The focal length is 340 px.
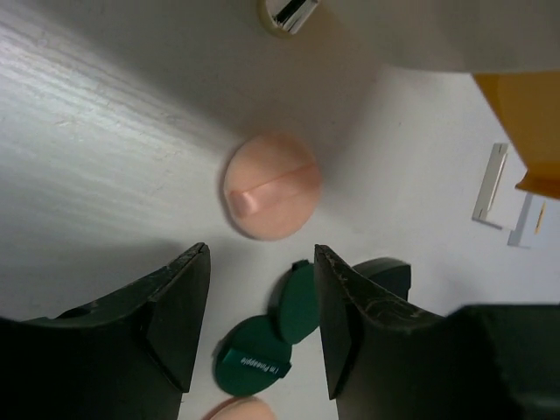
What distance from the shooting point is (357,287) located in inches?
3.73

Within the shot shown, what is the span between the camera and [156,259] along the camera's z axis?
0.165 m

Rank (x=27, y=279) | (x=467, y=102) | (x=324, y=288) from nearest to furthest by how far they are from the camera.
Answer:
(x=324, y=288) < (x=27, y=279) < (x=467, y=102)

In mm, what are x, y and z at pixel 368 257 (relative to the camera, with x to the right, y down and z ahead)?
(71, 33, 255)

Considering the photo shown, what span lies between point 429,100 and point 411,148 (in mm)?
39

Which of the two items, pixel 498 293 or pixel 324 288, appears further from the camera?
pixel 498 293

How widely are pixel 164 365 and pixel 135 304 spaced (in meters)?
0.019

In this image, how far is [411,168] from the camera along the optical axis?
0.263 metres

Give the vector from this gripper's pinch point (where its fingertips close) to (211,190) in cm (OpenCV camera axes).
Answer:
(-2.6, -2.8, 2.4)

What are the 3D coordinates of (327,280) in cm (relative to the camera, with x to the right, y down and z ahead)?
(1.7, 2.1, 10.9)

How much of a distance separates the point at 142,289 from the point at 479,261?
370 millimetres

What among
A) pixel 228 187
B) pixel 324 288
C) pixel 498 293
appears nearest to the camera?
pixel 324 288

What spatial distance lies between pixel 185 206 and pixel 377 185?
0.140 m

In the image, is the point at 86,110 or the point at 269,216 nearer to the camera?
the point at 86,110

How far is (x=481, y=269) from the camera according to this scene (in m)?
0.369

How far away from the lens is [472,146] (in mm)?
306

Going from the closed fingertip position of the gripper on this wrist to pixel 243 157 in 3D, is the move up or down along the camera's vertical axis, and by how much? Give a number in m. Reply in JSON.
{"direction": "up", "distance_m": 0.044}

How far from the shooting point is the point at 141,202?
15.5cm

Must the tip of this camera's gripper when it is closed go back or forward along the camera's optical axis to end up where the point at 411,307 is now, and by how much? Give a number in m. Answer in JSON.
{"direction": "back", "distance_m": 0.069}

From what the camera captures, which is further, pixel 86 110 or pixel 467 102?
pixel 467 102

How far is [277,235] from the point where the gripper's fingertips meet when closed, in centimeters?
4.1

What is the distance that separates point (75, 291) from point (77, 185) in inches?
1.83

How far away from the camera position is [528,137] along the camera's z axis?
132mm

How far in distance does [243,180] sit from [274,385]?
14.2cm

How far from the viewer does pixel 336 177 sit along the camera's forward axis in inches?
8.65

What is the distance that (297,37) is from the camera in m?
0.183

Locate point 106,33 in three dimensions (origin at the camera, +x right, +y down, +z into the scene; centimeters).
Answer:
(-6.6, -7.1, 13.4)
